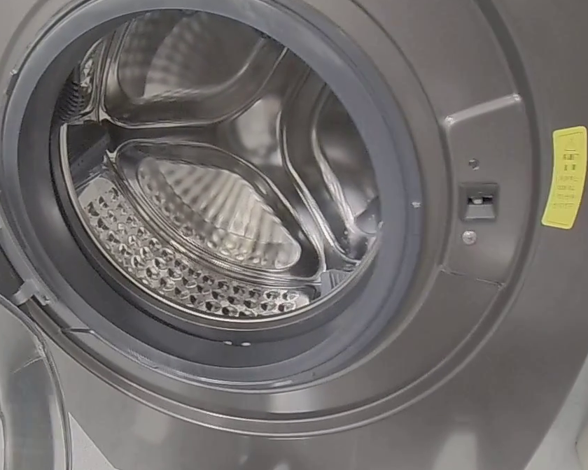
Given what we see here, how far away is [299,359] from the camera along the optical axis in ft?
0.89

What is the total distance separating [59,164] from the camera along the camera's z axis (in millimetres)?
278

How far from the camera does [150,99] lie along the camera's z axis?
0.50 metres

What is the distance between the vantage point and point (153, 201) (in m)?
0.57

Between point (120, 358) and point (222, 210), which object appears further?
point (222, 210)

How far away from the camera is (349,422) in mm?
275

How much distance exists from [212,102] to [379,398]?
414 millimetres

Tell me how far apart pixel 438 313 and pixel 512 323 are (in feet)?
0.16

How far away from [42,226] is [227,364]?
21.1cm

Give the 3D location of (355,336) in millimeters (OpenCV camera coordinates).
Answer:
(43, 65, 240)

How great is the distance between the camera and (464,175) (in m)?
0.20

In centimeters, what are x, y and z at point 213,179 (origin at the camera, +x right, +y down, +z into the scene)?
(-11.6, -8.5, 53.9)

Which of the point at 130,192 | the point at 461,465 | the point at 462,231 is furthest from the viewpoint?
the point at 130,192

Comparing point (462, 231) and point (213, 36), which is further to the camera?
point (213, 36)

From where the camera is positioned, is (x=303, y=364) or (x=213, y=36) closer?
(x=303, y=364)

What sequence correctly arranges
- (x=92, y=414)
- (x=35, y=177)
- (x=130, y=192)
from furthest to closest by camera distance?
1. (x=130, y=192)
2. (x=92, y=414)
3. (x=35, y=177)

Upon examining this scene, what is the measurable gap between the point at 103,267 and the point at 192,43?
31.7cm

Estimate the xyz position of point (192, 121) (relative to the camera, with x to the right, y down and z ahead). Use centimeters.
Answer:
(-13.4, -16.3, 49.8)

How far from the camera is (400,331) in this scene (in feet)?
0.79

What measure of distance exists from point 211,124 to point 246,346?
1.029 feet

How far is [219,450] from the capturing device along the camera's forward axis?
356 mm

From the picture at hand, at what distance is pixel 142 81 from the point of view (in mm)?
488

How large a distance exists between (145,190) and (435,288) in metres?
0.48
